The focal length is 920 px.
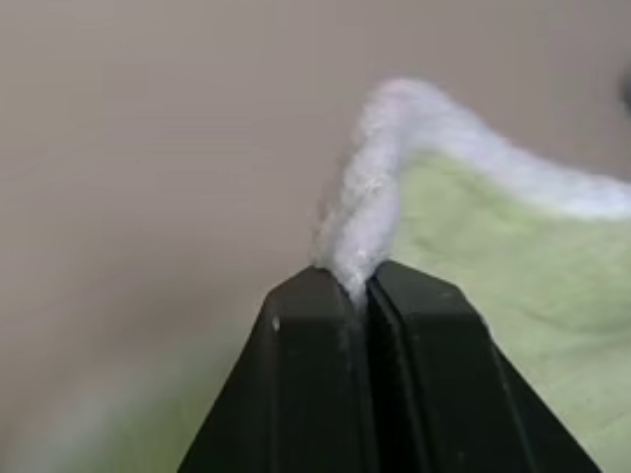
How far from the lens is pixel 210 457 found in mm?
68

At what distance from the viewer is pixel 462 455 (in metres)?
0.07

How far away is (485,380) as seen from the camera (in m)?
0.07

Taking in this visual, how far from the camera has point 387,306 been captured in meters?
0.08

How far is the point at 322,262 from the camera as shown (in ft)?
0.31

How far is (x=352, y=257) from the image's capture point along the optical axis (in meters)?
0.09
